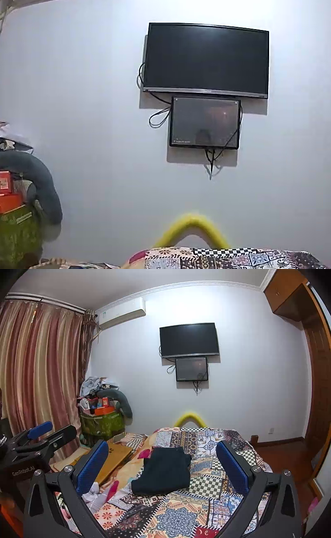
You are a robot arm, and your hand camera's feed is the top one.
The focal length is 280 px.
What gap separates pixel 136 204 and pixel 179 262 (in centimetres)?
81.5

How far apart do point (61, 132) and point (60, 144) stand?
7.6 centimetres

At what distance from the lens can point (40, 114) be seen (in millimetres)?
1698

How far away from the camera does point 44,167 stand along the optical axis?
155.6cm

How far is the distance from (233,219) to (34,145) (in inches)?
53.21

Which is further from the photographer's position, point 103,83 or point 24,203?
point 103,83

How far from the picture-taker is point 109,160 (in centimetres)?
165.5

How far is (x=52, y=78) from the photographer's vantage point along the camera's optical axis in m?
1.704

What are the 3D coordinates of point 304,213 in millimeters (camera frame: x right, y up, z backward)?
(881, -483, -1565)

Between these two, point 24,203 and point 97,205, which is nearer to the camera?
point 24,203

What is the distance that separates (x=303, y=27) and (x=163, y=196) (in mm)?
1422

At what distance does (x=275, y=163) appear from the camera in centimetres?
158.7

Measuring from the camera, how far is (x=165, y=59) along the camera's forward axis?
62.30 inches

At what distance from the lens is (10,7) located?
176.5cm

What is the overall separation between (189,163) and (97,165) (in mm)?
551

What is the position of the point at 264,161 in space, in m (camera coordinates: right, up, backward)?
(0.586, -0.153, -1.592)

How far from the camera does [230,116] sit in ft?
5.062

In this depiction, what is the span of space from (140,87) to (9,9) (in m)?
1.295

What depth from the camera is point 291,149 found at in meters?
1.582

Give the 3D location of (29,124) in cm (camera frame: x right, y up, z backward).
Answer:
(-90.0, 10.5, -170.2)
